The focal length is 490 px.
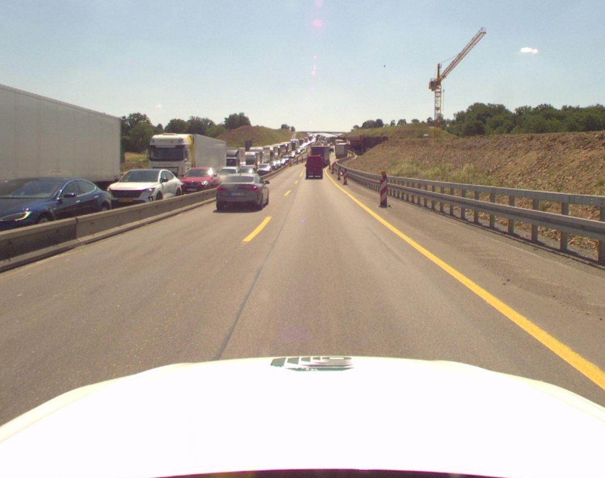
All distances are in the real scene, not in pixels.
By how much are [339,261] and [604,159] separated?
18.6 metres

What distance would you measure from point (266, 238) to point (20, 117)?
8.86m

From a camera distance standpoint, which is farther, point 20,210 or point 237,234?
point 237,234

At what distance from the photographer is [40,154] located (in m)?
15.7

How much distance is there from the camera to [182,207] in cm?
1810

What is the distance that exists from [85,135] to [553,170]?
70.9 feet

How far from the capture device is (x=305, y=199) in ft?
83.6

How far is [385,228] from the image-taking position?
520 inches

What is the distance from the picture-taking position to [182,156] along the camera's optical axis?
1317 inches

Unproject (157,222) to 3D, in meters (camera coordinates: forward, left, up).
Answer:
(15.03, 4.37, 0.54)

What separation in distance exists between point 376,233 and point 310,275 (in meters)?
5.11

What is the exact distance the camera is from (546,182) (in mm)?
23629

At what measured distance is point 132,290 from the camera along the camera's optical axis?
21.8 ft

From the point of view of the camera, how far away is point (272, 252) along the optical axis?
9.38m

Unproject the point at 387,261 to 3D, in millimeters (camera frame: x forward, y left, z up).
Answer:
(8537, -1443, -346)

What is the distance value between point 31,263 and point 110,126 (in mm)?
14037

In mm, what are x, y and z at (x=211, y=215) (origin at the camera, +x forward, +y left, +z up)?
(17352, 3178, 877)

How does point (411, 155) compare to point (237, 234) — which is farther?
point (411, 155)

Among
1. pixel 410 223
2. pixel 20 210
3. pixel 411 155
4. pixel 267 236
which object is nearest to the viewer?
pixel 20 210

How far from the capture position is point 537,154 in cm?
2854

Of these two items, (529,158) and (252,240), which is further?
(529,158)

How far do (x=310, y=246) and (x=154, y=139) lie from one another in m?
25.7

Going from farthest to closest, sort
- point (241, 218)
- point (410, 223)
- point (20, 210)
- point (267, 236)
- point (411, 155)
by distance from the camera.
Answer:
1. point (411, 155)
2. point (241, 218)
3. point (410, 223)
4. point (267, 236)
5. point (20, 210)
